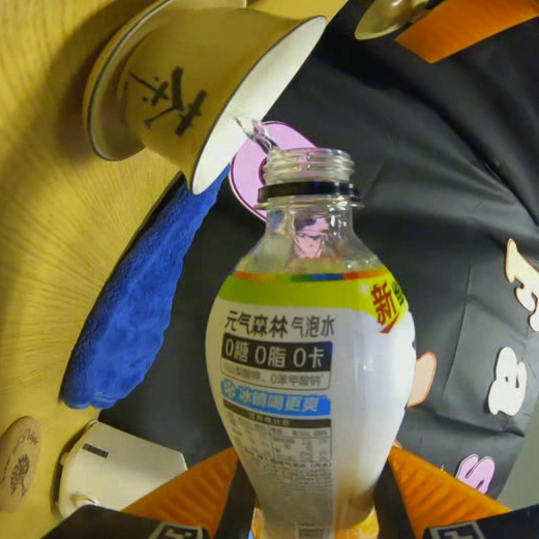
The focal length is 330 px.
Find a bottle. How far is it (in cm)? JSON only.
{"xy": [310, 323], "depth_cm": 7.4}
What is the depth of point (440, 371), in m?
0.931
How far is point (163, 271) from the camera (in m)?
0.419
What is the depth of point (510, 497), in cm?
117.2
